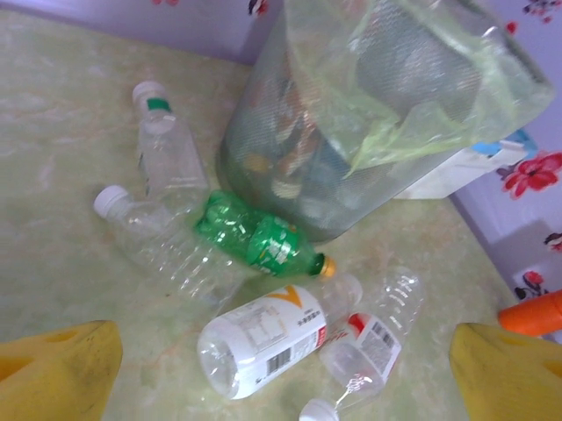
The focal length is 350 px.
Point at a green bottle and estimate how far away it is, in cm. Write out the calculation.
Location: (256, 237)
Endpoints: (204, 210), (330, 276)
Apparent span = sqrt((330 - 204)^2 + (276 - 210)^2) = 142 px
True span: about 15.6 cm
Depth = focal length * true span / apparent span = 350 * 15.6 / 142 = 38.5 cm
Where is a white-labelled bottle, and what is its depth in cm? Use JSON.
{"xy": [258, 339], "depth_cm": 27.0}
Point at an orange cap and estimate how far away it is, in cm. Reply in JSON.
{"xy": [537, 316], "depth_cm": 52.3}
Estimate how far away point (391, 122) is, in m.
0.260
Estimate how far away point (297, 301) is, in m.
0.314
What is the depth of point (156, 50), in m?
0.521
